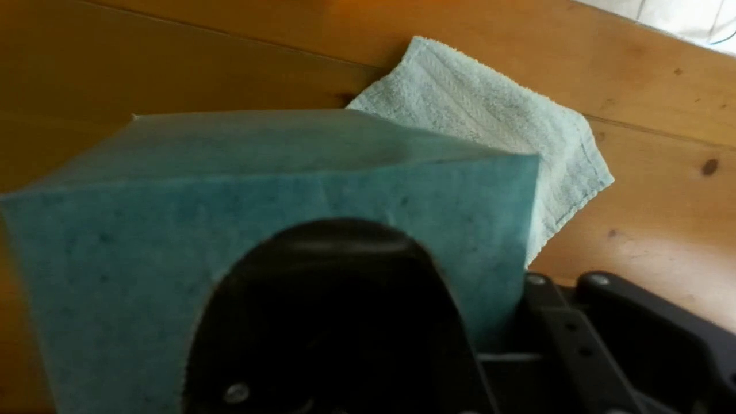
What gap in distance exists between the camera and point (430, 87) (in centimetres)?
31.8

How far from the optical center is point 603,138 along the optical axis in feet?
1.259

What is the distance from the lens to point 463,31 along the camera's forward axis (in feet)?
1.064

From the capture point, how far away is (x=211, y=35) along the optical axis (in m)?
0.282

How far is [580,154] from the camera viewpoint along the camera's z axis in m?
0.375

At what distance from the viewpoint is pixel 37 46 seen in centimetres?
26.0

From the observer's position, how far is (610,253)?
0.426 meters

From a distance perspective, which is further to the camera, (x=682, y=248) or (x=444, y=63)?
(x=682, y=248)

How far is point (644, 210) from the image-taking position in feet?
1.381

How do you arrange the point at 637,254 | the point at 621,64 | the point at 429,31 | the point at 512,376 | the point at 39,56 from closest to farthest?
the point at 512,376, the point at 39,56, the point at 429,31, the point at 621,64, the point at 637,254

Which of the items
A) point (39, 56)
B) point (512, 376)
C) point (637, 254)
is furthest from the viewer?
point (637, 254)

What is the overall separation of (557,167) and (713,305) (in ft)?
1.017

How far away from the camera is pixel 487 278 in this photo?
0.104 meters

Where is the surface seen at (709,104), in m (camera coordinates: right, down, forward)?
(0.323, -0.100, 0.403)

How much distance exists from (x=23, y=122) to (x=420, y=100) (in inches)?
10.43

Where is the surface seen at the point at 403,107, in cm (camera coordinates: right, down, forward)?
(2.5, -7.7, 32.0)

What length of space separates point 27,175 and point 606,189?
18.39 inches

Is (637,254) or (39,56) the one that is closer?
(39,56)

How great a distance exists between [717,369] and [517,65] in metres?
0.298

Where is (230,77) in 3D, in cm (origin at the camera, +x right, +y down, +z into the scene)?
(-9.7, -9.1, 29.2)

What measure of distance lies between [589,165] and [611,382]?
35.0 cm

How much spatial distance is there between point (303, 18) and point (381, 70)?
2.59 inches

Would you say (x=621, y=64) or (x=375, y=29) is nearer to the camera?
(x=375, y=29)
